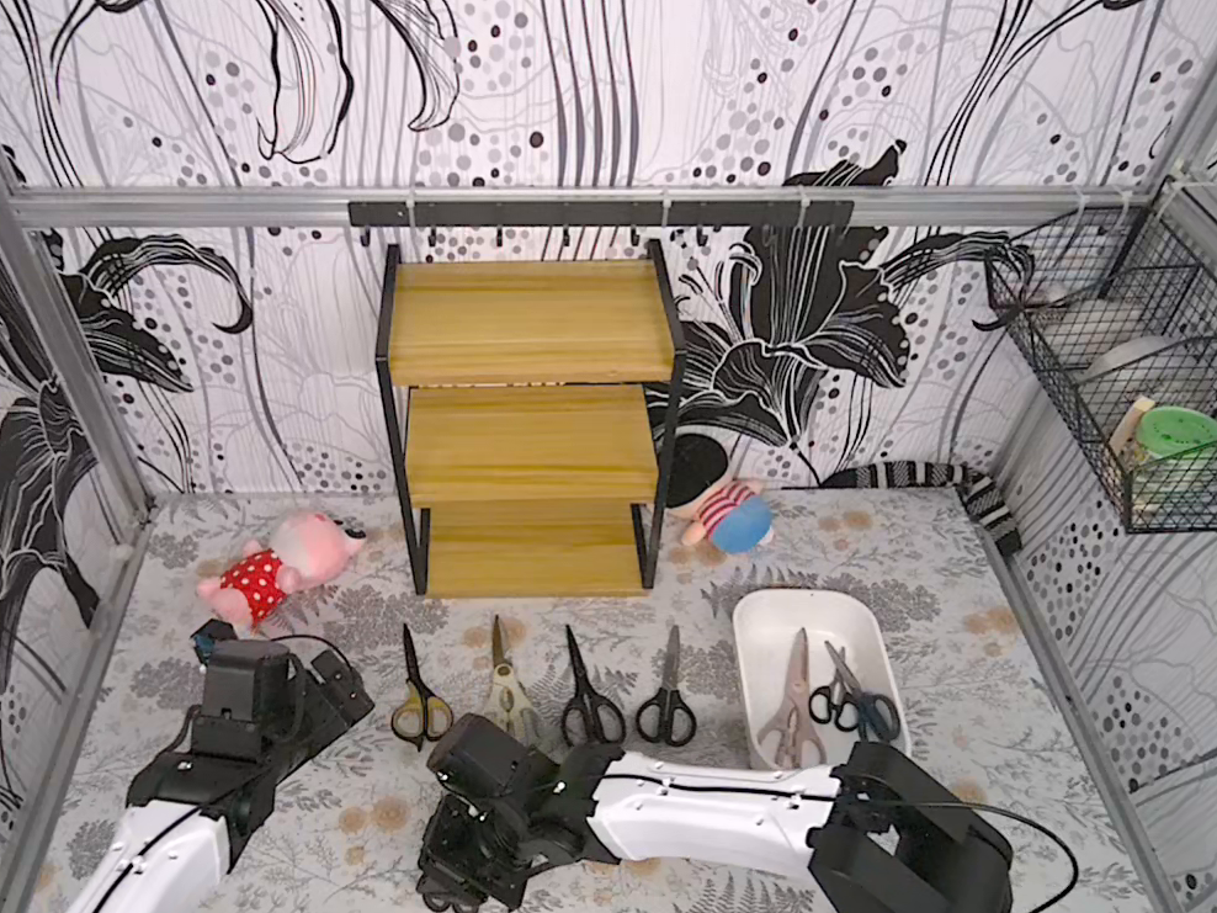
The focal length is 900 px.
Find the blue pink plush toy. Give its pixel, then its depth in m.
(735, 519), 1.138 m
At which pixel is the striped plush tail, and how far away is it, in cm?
(978, 488), 123.4 cm
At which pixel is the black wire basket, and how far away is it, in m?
(1200, 392), 0.912 m
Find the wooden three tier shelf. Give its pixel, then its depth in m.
(529, 398), 1.134 m
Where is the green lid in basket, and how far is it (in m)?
(1164, 431), 0.810 m
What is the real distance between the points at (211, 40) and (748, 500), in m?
0.771
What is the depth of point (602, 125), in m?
0.898
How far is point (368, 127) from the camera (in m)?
0.897
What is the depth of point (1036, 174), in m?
0.939
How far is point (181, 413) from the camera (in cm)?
117.0
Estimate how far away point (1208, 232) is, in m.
0.847
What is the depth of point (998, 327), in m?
1.088
